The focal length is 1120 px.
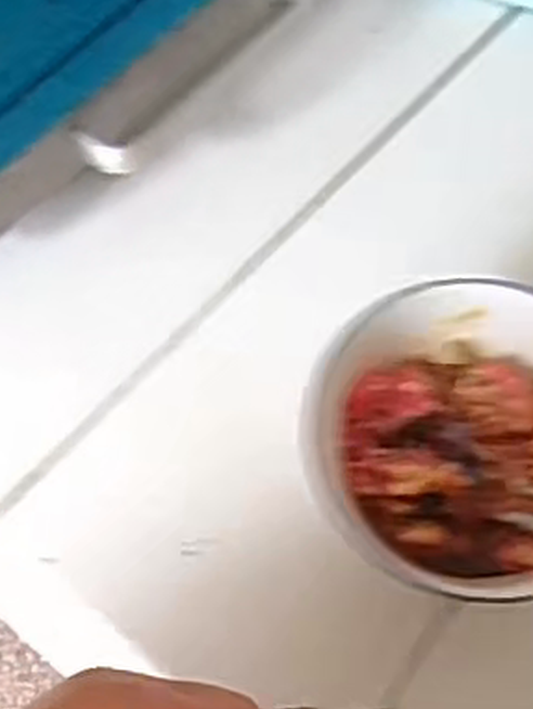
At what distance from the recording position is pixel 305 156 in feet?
1.76

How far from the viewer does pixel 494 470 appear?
41.2 centimetres

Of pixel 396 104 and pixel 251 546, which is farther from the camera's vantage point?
pixel 396 104

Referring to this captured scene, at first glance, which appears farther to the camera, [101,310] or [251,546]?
[101,310]

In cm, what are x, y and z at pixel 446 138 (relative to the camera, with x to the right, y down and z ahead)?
(8.8, -10.4, 55.1)

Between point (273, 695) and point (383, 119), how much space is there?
0.28 m

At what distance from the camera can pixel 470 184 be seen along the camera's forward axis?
54.6 cm

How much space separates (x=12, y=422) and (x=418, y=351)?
0.566ft

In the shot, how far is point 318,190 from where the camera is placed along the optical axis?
21.05 inches

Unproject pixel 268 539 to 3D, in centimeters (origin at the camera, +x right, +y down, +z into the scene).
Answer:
(0.1, 7.5, 45.0)

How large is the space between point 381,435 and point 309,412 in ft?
0.12

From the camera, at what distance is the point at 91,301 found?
49.8cm

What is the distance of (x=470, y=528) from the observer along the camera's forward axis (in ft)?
1.38

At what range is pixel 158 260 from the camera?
1.650ft

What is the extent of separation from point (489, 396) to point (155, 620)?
0.16m

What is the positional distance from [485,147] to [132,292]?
0.615 feet

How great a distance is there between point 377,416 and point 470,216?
0.15 metres

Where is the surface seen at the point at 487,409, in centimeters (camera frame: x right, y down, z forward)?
(8.5, 2.1, 42.7)

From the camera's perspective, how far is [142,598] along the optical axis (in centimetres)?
44.4

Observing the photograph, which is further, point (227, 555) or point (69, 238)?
point (69, 238)

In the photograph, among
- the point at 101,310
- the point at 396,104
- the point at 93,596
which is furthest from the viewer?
the point at 396,104

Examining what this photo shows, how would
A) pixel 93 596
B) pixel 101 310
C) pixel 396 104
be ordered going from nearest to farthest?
pixel 93 596 → pixel 101 310 → pixel 396 104

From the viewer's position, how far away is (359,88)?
0.56 meters
